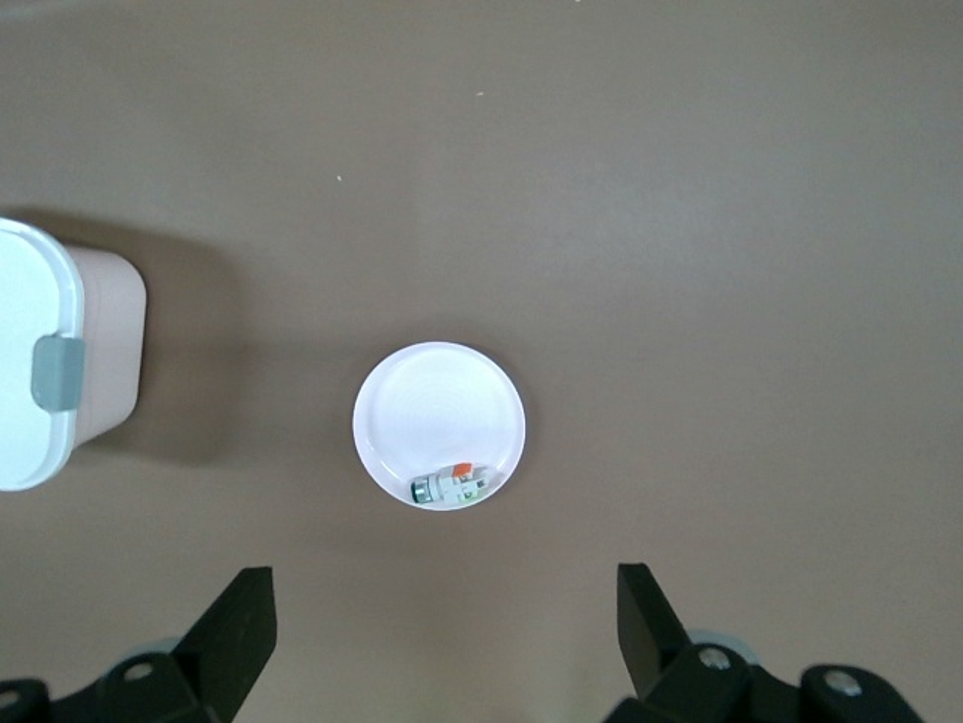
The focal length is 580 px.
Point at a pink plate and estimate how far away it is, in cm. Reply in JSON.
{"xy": [437, 393], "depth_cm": 62.8}
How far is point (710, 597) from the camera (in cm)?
64.6
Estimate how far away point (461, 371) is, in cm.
62.1
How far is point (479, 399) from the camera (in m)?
0.625
